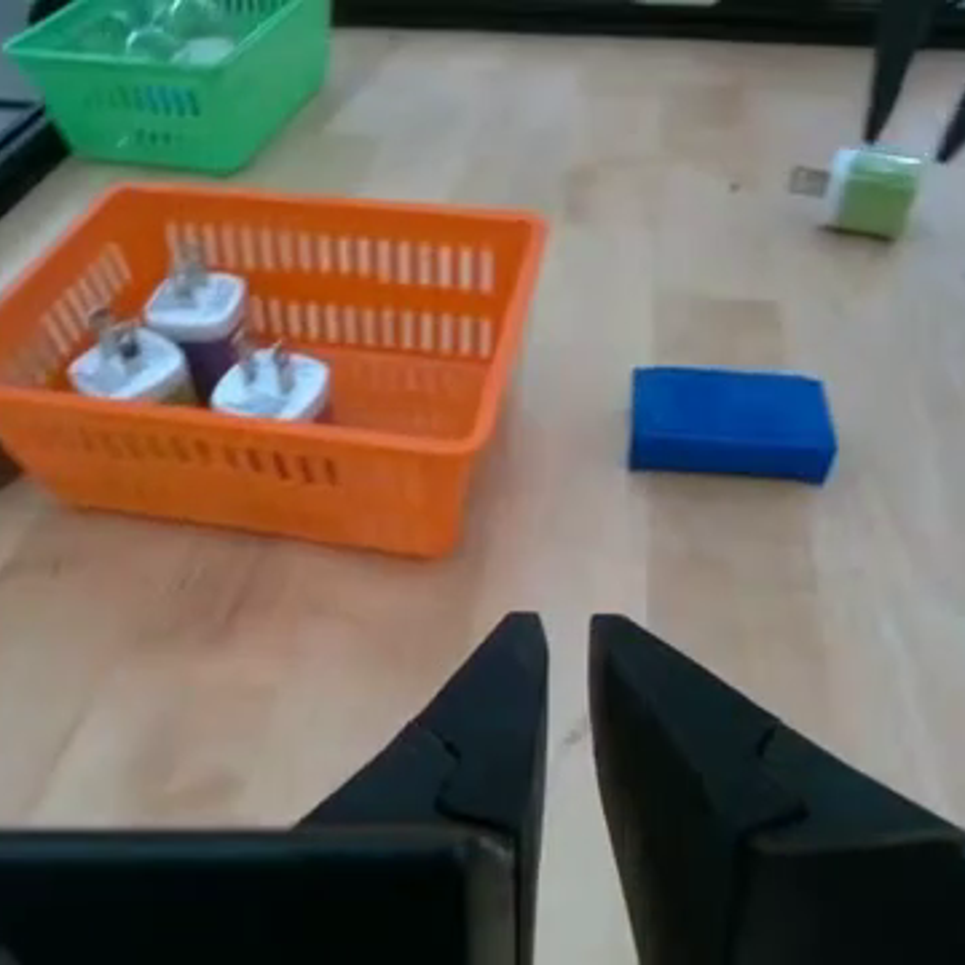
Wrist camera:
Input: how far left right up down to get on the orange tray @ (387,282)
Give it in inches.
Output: 1.7 inches to the left and 0.8 inches up
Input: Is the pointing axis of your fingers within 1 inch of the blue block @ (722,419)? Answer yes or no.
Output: No
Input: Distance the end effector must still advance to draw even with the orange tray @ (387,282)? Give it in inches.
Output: 8.0 inches
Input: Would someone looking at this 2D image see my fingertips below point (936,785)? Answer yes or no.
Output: No
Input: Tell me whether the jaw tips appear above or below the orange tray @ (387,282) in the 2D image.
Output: Below
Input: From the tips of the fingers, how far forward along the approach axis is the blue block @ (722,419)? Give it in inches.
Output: 6.4 inches
